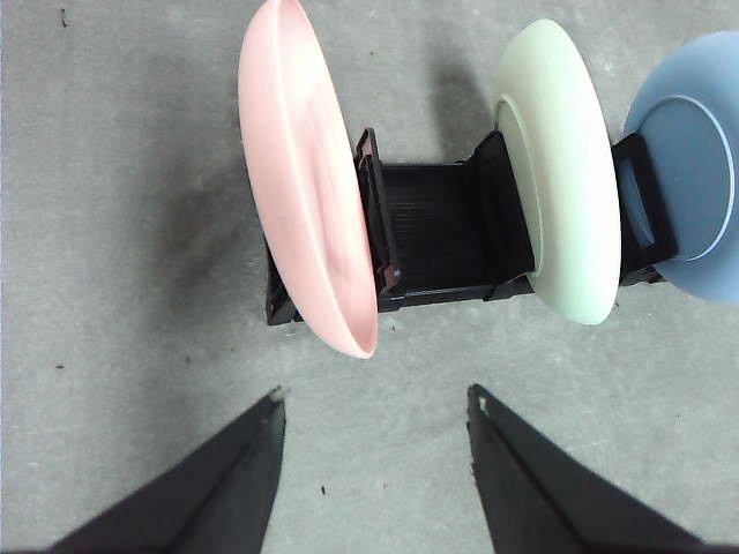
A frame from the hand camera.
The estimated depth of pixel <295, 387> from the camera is 360 millimetres.
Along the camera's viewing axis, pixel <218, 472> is 85 millimetres out.
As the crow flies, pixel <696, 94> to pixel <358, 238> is 250 millimetres.
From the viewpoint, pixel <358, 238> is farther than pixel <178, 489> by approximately 266 millimetres.
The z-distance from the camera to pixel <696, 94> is 358 millimetres.
